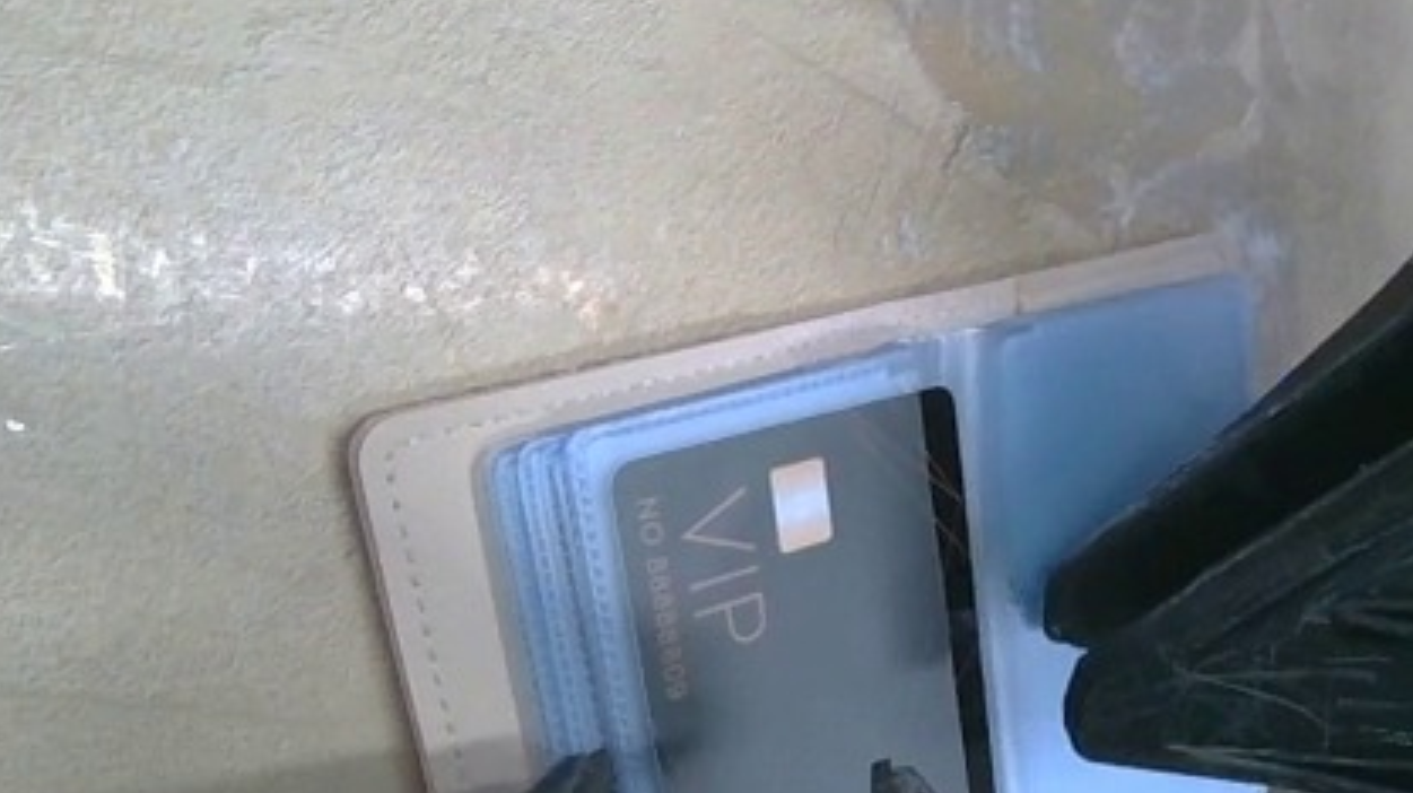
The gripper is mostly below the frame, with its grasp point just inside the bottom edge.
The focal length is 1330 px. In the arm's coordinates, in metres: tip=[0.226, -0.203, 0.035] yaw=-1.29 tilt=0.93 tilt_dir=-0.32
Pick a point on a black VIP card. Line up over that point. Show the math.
Black VIP card: at (794, 550)
Spot straight below the gripper: (640, 750)
Offset right in the image ≈ 0.023 m
Offset up in the image ≈ 0.023 m
Image right, in the arm's axes = (cos(yaw), sin(yaw)) = (cos(-1.29), sin(-1.29)) = (0.277, -0.961)
Image up, in the arm's axes = (-sin(yaw), cos(yaw)) = (0.961, 0.277)
Move = offset right × image right + offset up × image up = 0.023 × (0.277, -0.961) + 0.023 × (0.961, 0.277) = (0.028, -0.016) m
Goal = tip + move = (0.226, -0.203) + (0.028, -0.016) = (0.254, -0.219) m
Distance to move = √(0.028² + (-0.016)²) = 0.032 m
Lined up to begin with (within 0.02 m)? 0.032 ≥ 0.02, so no
